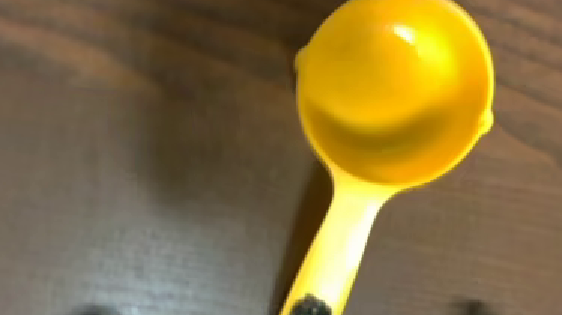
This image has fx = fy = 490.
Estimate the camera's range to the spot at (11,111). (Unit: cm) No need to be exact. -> 17
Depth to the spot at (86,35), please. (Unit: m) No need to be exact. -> 0.17
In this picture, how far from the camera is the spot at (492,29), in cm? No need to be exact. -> 19
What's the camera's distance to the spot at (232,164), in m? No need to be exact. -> 0.18
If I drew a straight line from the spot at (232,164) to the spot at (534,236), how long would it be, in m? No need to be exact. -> 0.13
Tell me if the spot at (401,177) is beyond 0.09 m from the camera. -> yes
